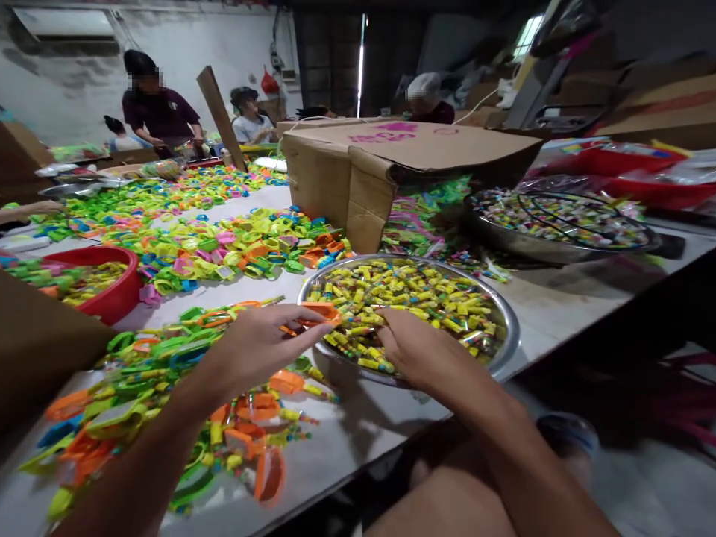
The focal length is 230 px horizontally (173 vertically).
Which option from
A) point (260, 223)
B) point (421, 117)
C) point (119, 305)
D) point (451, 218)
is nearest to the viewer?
point (119, 305)

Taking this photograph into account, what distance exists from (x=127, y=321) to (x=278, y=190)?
3.490 ft

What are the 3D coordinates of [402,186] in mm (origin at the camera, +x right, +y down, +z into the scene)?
(114, -297, 669)

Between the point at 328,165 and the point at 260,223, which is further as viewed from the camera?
the point at 260,223

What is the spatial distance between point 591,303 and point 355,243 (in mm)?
515

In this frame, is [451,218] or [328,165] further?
[451,218]

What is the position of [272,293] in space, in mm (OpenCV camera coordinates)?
(-207, 81, 535)

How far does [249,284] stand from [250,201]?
2.450ft

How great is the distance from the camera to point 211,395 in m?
0.169

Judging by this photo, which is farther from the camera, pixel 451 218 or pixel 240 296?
pixel 451 218

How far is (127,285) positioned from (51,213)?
1.045 m

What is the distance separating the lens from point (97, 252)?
1.615 feet

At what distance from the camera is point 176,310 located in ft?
1.550

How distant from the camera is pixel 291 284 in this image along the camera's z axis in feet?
1.868

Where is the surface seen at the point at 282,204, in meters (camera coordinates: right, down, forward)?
(-0.353, -0.400, 1.041)

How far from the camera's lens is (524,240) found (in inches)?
23.13

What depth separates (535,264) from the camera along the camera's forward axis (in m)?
0.670

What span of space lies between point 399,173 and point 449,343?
58.9 cm

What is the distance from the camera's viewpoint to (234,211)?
0.951 m

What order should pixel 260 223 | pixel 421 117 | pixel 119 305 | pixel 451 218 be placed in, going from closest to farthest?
pixel 119 305, pixel 260 223, pixel 451 218, pixel 421 117

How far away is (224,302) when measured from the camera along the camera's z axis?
495 mm

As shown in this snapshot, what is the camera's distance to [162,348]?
304 millimetres

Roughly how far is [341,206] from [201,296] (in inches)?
19.11
